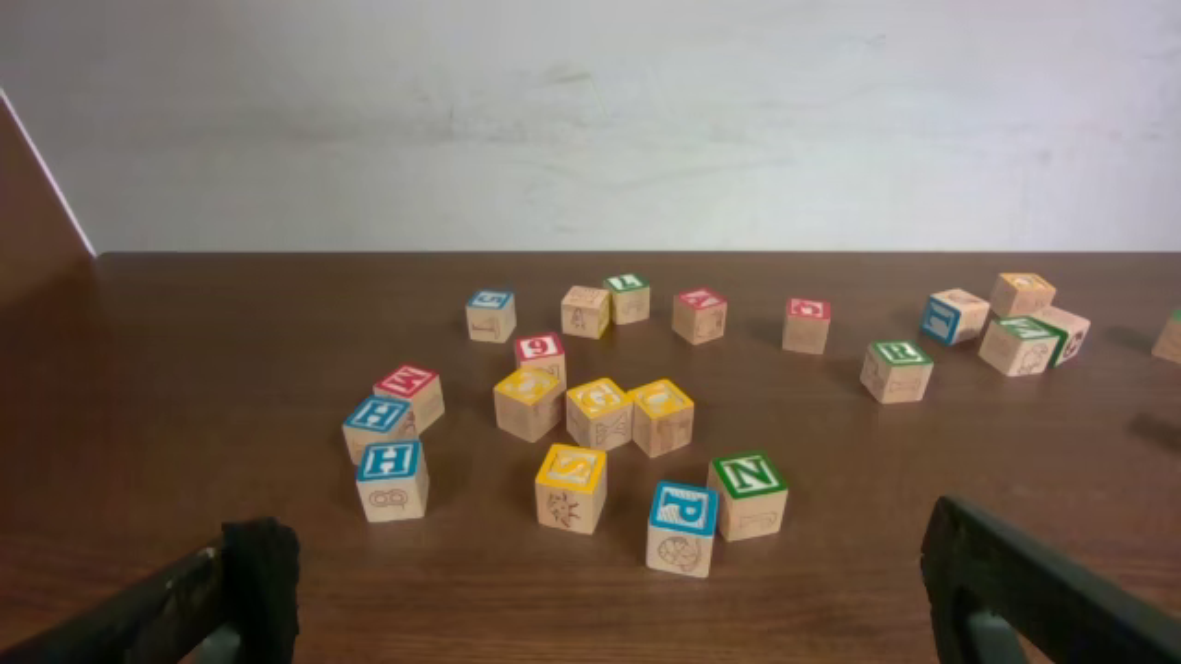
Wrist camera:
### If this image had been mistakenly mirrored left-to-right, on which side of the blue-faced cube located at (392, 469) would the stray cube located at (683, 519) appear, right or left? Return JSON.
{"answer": "left"}

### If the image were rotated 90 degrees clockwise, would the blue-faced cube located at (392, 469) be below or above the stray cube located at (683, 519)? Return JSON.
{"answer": "above"}

